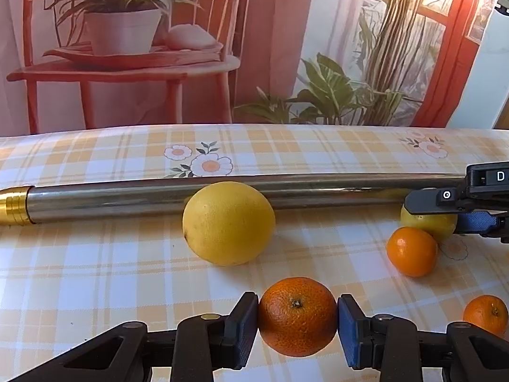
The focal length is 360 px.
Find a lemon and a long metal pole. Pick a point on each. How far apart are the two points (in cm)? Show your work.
Lemon: pixel (229, 220), depth ≈ 21.2 cm
Long metal pole: pixel (148, 196), depth ≈ 24.5 cm
Difference across the image ≈ 7.0 cm
Depth difference = 24.5 − 21.2 = 3.3 cm
Total distance = √(difference across the image² + depth difference²) = √(7.0² + 3.3²) = 7.7 cm
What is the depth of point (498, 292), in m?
0.262
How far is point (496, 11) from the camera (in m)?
0.726
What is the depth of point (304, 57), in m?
0.623
